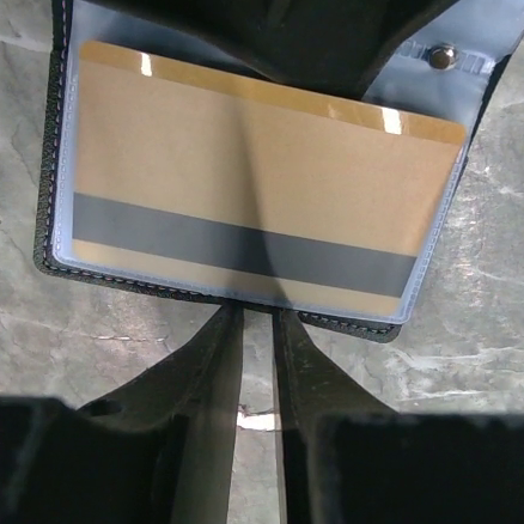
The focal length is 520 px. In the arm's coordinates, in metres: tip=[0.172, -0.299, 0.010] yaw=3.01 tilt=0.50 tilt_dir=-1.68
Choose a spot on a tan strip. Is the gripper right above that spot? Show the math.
Tan strip: pixel (316, 296)
Spot straight below the gripper: (258, 307)
Error right in the image ≈ 0.016 m
Error up in the image ≈ 0.010 m
Image right, in the arm's axes = (cos(yaw), sin(yaw)) = (cos(3.01), sin(3.01)) = (-0.991, 0.131)
Image up, in the arm's axes = (-sin(yaw), cos(yaw)) = (-0.131, -0.991)
Move = error right × image right + error up × image up = 0.016 × (-0.991, 0.131) + 0.010 × (-0.131, -0.991) = (-0.017, -0.008) m
Goal = tip + move = (0.172, -0.299) + (-0.017, -0.008) = (0.155, -0.307) m
Distance to move = √((-0.017)² + (-0.008)²) = 0.019 m
Lined up (within 0.02 m)? 0.019 < 0.02, so yes
